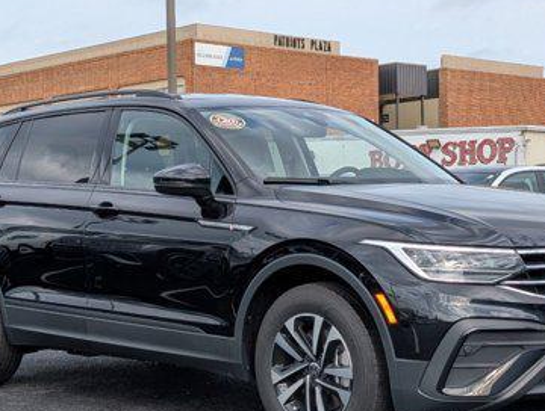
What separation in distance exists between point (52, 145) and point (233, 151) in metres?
1.59

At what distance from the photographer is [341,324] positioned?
17.2 feet

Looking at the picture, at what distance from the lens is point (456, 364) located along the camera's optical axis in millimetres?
4930

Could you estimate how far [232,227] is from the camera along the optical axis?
227 inches

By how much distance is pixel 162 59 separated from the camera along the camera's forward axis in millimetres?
50337

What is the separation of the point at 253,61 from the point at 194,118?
4543 centimetres

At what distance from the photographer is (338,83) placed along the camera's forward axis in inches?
2189

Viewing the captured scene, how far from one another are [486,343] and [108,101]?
2.99 m

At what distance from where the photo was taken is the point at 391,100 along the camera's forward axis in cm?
6194

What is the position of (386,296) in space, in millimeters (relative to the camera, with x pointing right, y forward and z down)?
(496, 5063, 397)

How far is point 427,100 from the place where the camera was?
61.7 m

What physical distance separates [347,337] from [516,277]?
799 mm

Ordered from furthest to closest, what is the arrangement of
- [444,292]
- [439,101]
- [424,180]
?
[439,101], [424,180], [444,292]

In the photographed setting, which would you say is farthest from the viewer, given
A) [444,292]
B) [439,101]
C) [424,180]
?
[439,101]

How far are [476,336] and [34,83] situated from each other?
56.2 m

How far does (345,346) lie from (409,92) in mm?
56054

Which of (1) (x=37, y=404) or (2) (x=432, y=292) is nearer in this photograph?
(2) (x=432, y=292)

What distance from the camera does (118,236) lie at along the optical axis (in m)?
6.32

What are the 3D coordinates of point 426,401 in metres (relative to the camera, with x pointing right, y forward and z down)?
(0.65, 4.97, 0.84)

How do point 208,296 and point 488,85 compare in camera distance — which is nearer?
point 208,296

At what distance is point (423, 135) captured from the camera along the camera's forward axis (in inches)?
1317

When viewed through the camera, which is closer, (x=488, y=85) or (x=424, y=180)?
(x=424, y=180)

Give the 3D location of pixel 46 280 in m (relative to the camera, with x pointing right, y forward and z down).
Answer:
(-1.32, 6.78, 0.44)
